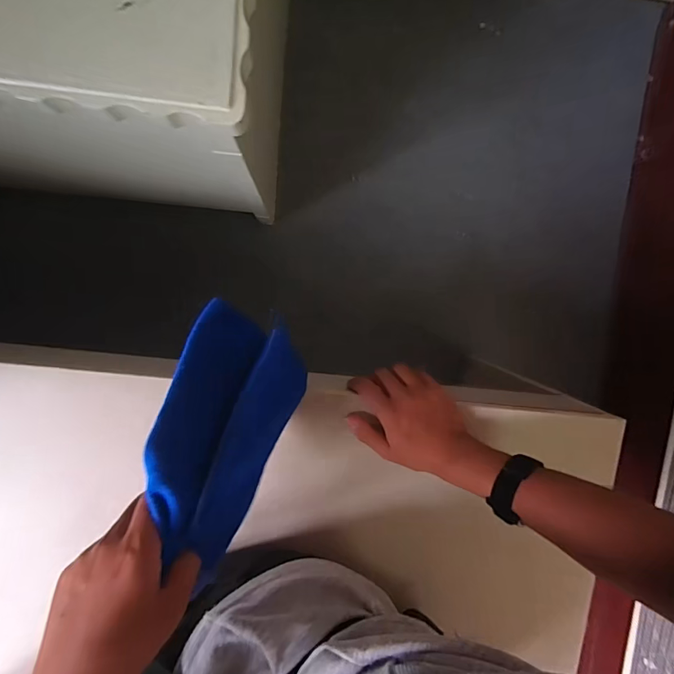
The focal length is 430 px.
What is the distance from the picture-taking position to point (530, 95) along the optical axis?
918mm

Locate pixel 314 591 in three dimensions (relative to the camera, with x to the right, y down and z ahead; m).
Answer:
(-0.020, 0.223, 0.373)

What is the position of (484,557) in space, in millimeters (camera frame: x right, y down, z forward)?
(190, 283, 545)

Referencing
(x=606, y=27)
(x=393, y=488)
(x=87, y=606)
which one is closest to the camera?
(x=87, y=606)

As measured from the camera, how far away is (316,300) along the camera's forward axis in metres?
1.02

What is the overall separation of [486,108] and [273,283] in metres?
0.61

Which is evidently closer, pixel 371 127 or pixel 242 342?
pixel 242 342

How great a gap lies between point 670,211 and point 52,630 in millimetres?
1065

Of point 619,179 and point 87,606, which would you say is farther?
point 619,179

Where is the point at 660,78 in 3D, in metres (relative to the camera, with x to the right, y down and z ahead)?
(0.689, -0.550, 0.905)

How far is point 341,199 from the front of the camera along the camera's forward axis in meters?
0.94

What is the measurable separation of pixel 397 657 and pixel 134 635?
0.559ft

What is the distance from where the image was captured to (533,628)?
514mm

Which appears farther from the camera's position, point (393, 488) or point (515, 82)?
point (515, 82)

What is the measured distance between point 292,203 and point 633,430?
84.1 cm

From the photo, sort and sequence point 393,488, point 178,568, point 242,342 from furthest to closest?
point 393,488 > point 242,342 > point 178,568

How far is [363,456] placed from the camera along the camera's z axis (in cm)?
56.4

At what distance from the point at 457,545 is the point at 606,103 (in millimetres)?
940

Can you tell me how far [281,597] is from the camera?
1.209 feet

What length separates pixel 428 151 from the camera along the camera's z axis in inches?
36.53

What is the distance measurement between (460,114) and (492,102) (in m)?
0.07

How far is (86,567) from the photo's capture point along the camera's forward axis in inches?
11.27

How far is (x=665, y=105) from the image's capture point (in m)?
0.87
